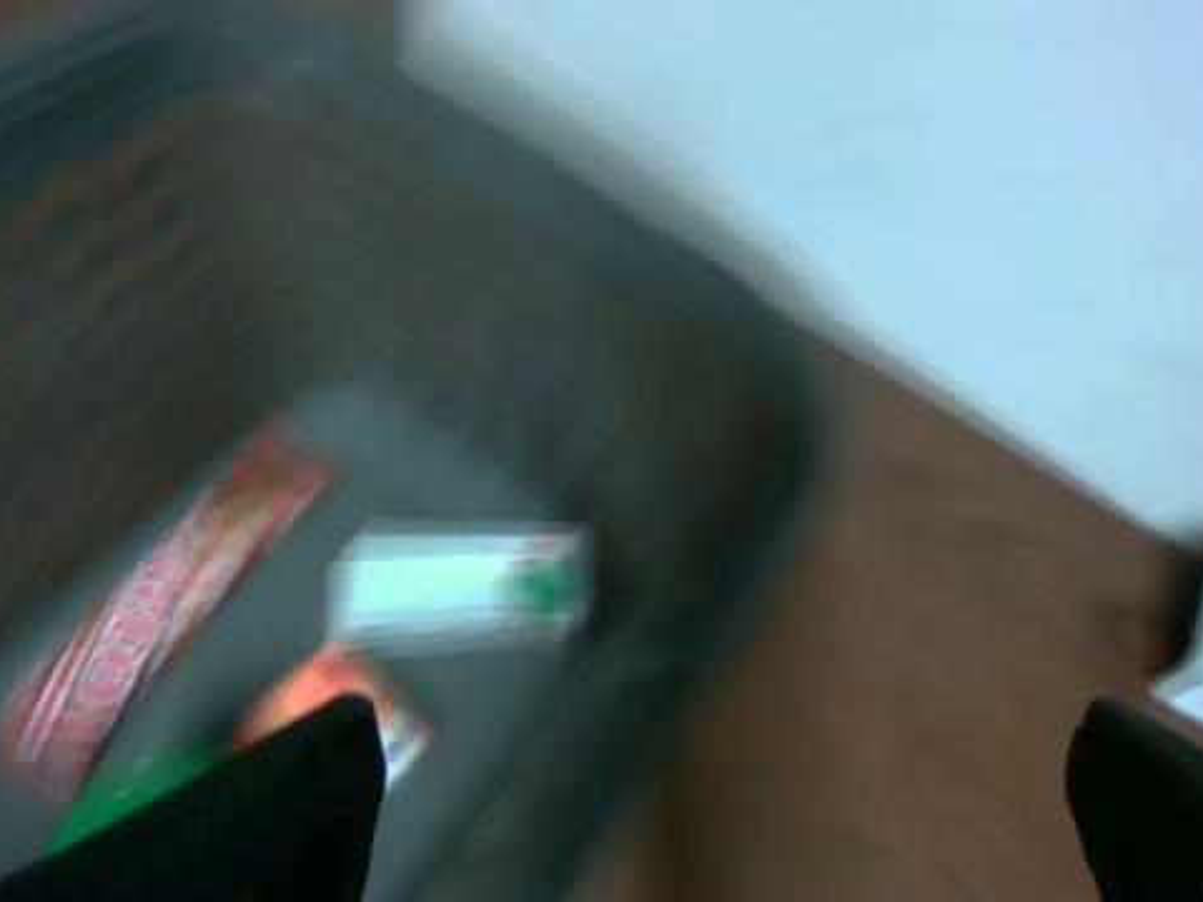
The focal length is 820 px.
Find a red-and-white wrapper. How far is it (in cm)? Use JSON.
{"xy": [66, 705], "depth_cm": 37.9}
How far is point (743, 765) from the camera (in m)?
0.495
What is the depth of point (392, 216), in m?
0.386
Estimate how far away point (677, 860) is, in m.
0.461
